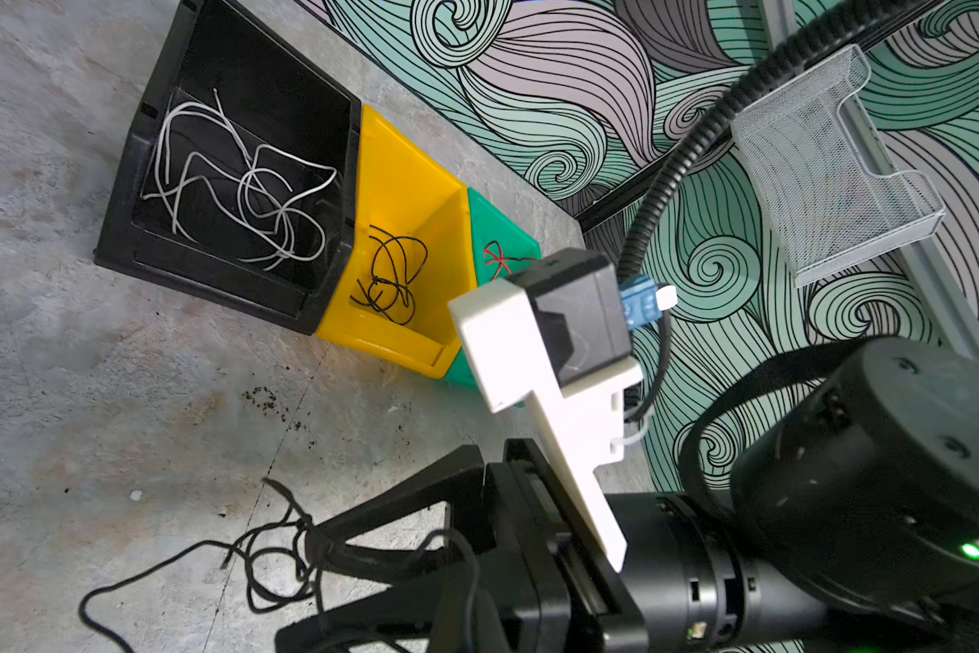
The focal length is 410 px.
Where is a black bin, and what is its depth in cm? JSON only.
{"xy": [216, 283], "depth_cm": 24.5}
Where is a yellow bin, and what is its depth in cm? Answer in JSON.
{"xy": [410, 188], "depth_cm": 39.1}
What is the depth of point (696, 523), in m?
0.155
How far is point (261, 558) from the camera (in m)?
0.245
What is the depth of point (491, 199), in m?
0.609
